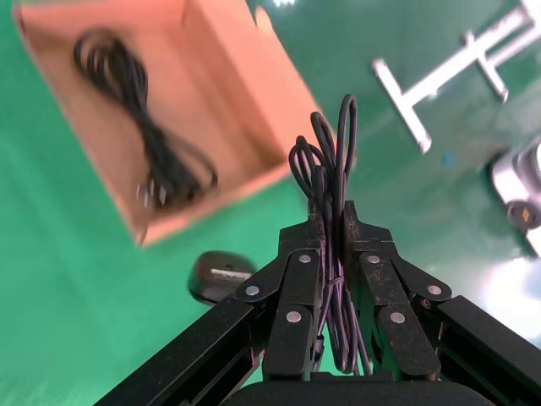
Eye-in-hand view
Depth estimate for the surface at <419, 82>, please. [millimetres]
That's 1499 millimetres.

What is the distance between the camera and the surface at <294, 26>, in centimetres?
Depth: 132.8 centimetres.

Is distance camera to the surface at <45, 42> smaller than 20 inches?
yes

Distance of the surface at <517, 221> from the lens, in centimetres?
About 143.2 centimetres from the camera.

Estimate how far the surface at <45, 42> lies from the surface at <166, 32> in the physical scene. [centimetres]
That's roughly 13.3 centimetres.

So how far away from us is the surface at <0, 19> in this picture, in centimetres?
Looks like 40.8 centimetres.

